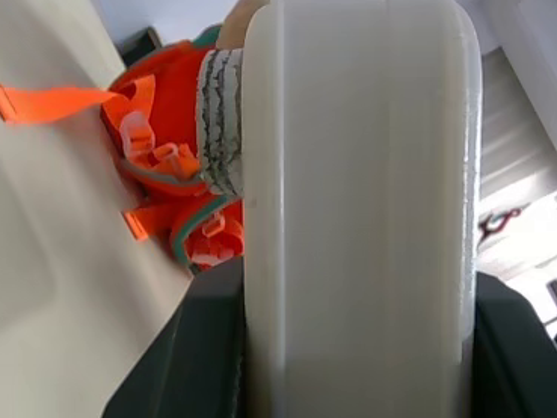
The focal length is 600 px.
What's the distance to point column 526, row 385 from the camera position?
a: 14.6cm b: 5.9cm c: 3.8cm d: 9.3cm
=> b
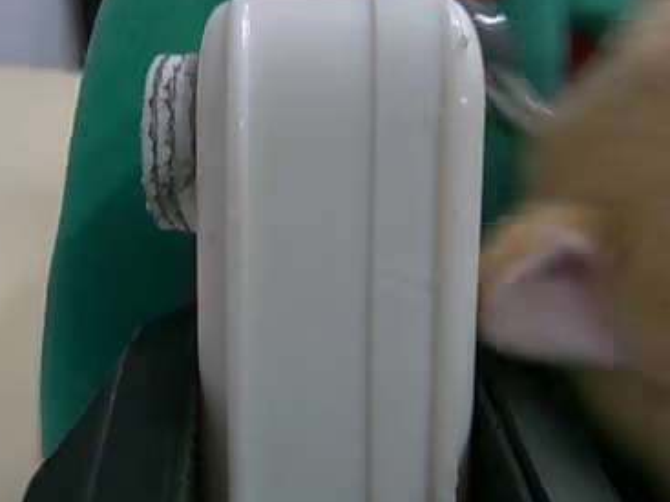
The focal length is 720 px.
What's the distance to point column 360, row 187 from the camera position?
a: 1.4cm b: 3.1cm c: 14.9cm d: 6.8cm
=> d
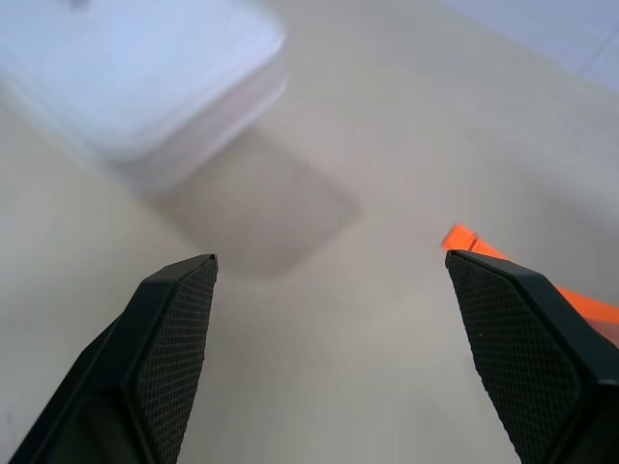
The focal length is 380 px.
What's the distance to point column 93, row 355 from the camera position?
a: 3.7cm b: 5.9cm
=> b
